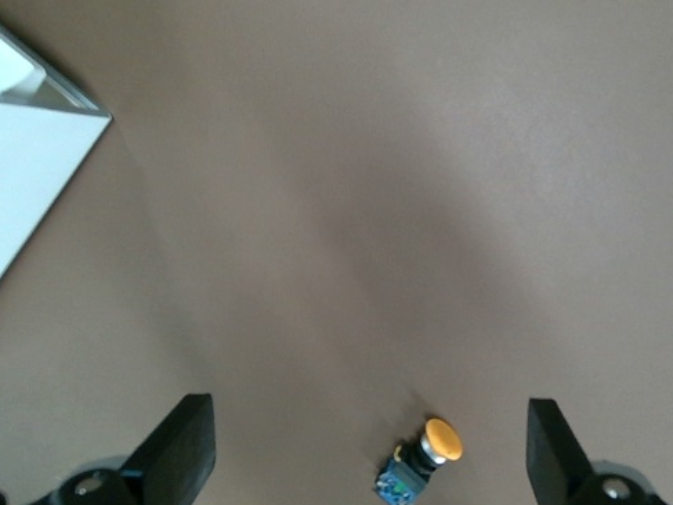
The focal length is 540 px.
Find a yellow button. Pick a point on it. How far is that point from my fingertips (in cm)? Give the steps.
Where the fingertips would meet: pixel (375, 411), depth: about 16.4 cm
Yellow button: pixel (423, 458), depth: about 45.4 cm
Ahead = object depth - fingertip depth = 45.4 - 16.4 = 29.0 cm
Right of the fingertips: about 2.1 cm
Down from the fingertips: about 14.6 cm
Distance = sqrt(ahead^2 + right^2 + down^2) = sqrt(29.0^2 + 2.1^2 + 14.6^2) = 32.5 cm
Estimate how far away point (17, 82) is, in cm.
39.0
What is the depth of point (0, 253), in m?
0.49
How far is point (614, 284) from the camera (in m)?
0.44
